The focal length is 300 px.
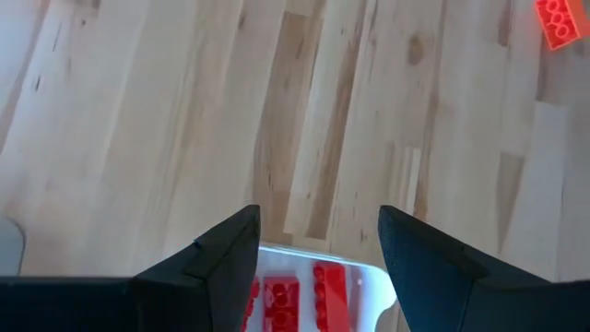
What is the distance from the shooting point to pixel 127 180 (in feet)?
0.93

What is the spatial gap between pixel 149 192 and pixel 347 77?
9.15 inches

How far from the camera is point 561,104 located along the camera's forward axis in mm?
354

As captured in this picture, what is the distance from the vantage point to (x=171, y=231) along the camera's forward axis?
284 millimetres

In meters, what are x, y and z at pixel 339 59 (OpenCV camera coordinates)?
(0.046, -0.119, 0.323)

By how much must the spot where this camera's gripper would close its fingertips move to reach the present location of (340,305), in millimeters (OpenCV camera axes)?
(29, 105, 159)

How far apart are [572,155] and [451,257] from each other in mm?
405

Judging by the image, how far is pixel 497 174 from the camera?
0.33 meters

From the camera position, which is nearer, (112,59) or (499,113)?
(112,59)

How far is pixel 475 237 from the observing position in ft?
1.06

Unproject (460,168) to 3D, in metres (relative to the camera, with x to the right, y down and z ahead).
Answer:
(0.181, -0.001, 0.329)

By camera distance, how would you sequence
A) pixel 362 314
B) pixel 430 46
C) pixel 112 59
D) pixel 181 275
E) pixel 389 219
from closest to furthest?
pixel 181 275 < pixel 389 219 < pixel 362 314 < pixel 112 59 < pixel 430 46

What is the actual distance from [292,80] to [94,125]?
0.20 meters

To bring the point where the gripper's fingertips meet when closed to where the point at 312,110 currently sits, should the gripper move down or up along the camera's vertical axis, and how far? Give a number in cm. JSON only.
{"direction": "up", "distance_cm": 8.1}

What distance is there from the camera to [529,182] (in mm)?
339

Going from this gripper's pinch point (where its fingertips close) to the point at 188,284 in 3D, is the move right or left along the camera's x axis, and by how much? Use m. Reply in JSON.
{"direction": "left", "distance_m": 0.030}

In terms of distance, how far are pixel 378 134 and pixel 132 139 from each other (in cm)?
24.9

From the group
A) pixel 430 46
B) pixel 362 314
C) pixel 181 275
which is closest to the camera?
pixel 181 275

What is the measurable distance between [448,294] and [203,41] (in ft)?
1.03

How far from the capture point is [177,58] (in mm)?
300

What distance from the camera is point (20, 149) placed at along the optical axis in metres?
0.27

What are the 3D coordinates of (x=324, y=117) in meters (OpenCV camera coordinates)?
(0.028, -0.054, 0.315)

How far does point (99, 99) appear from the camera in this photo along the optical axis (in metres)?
0.29

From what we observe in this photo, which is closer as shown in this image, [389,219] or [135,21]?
[389,219]

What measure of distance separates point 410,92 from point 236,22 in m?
0.20

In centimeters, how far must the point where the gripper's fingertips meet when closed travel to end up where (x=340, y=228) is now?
20.4

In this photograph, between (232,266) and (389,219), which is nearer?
(232,266)
